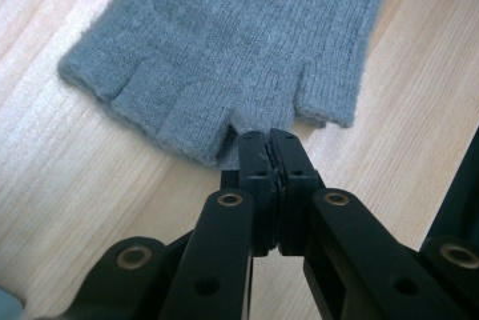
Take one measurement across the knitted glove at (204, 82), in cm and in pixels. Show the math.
Physical span ≈ 13.4 cm
Edges: (75, 82), (358, 82)
Apparent span = 358 − 75 = 283 px
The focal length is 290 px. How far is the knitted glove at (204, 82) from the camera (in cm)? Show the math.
Depth = focal length × physical span / apparent span = 290 × 13.4 / 283 = 13.7 cm
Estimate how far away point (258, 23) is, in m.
0.14
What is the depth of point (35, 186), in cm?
11.8
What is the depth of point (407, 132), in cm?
16.2
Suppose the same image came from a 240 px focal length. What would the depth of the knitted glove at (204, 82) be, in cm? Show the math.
Depth = focal length × physical span / apparent span = 240 × 13.4 / 283 = 11.4 cm
